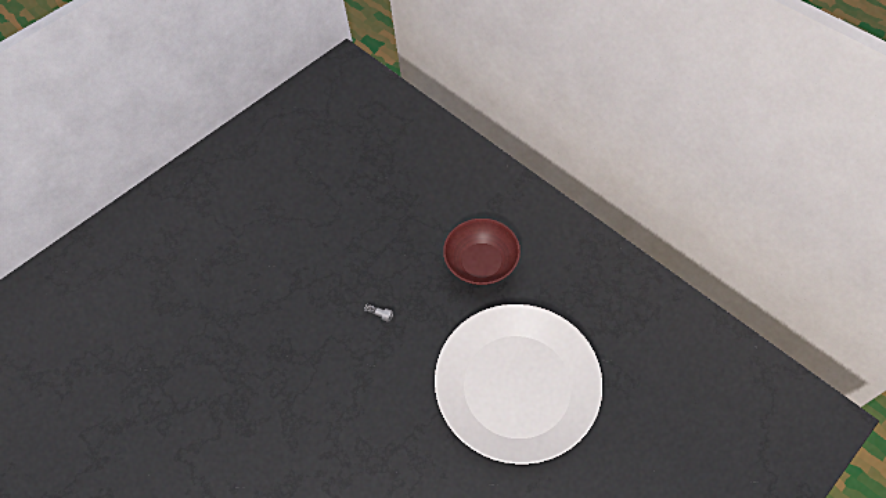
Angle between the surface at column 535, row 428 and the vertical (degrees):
89
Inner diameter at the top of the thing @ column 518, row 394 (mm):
234
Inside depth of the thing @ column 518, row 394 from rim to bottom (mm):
26
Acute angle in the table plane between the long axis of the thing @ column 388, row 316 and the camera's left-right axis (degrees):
24
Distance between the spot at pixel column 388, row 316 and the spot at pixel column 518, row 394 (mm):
230
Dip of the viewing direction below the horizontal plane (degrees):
59
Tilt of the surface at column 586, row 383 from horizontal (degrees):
34
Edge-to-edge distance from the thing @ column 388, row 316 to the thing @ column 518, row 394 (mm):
102
